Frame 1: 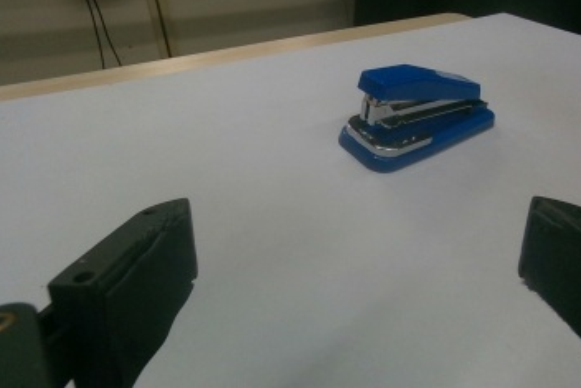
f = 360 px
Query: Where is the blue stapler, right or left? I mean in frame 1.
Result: right
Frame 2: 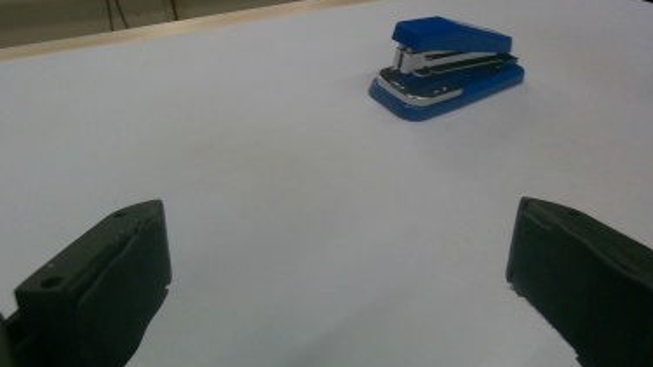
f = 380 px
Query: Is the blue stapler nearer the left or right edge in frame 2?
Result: right
